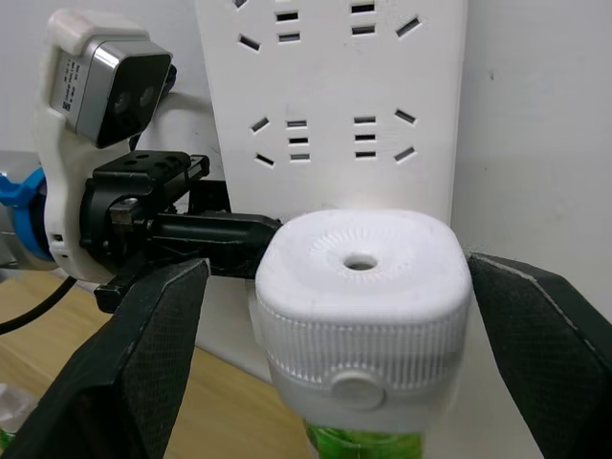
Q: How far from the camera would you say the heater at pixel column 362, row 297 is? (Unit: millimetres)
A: About 85 mm from the camera.
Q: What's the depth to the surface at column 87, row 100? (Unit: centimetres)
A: 12.7 cm from the camera.
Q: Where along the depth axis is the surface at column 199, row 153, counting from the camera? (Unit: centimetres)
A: 25.2 cm or so.
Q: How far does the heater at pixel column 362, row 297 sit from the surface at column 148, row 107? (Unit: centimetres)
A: About 12.3 cm, straight-line.
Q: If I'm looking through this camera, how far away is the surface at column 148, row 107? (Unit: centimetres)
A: The depth is 15.2 cm.
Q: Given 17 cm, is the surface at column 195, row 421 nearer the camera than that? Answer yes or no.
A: no
